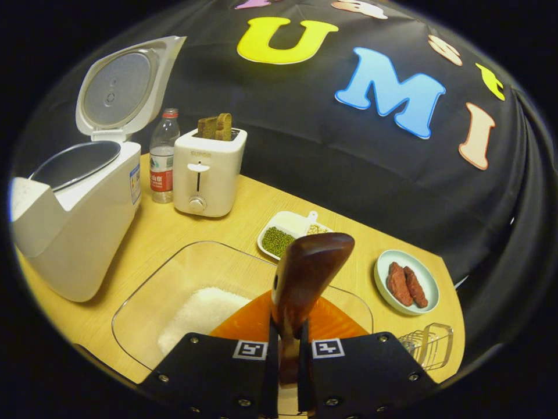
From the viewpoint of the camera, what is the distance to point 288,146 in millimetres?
575

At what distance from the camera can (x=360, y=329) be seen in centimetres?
7.7

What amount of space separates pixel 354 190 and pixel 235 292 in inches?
20.37

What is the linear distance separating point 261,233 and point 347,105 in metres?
0.496

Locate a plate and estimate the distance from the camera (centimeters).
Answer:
(425, 279), 32.4 centimeters

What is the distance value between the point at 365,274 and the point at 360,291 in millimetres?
53

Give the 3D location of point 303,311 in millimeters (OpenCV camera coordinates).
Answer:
(12, 58, 81)

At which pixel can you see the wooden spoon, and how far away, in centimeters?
[304,279], 7.3 centimeters

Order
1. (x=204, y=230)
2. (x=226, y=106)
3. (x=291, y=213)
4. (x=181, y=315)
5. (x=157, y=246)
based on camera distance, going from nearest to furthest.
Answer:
(x=181, y=315) < (x=157, y=246) < (x=204, y=230) < (x=291, y=213) < (x=226, y=106)

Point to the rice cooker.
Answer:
(82, 233)

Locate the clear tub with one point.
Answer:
(157,302)

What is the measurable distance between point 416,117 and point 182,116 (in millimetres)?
827

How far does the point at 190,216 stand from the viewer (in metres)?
0.352

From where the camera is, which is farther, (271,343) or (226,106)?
(226,106)

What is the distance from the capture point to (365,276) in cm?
32.5

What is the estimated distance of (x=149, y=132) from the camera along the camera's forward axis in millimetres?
555

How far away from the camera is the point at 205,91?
1.666 ft

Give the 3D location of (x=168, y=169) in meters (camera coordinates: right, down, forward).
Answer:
(-0.219, -0.090, 0.315)

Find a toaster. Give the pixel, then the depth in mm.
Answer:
(207, 171), 295 mm

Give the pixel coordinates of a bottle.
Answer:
[164,157]

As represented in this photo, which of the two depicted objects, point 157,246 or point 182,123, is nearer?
point 157,246

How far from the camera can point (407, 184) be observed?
1.718 ft

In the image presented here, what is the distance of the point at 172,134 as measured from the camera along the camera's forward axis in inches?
11.30
